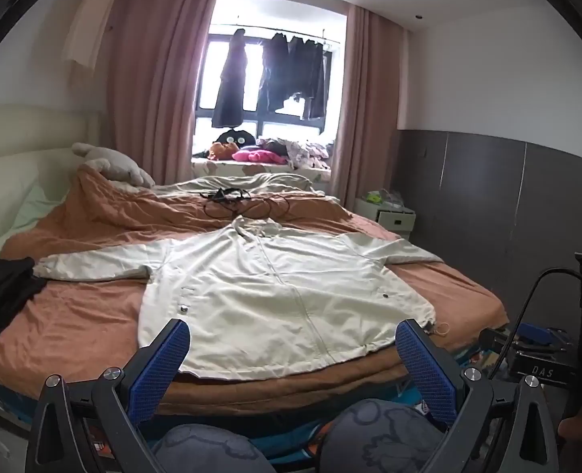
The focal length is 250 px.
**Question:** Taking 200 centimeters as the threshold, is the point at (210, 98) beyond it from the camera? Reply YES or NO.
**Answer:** YES

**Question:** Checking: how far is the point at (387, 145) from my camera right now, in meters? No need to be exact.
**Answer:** 2.10 meters

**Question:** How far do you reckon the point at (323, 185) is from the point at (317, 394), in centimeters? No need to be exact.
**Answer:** 198 centimeters

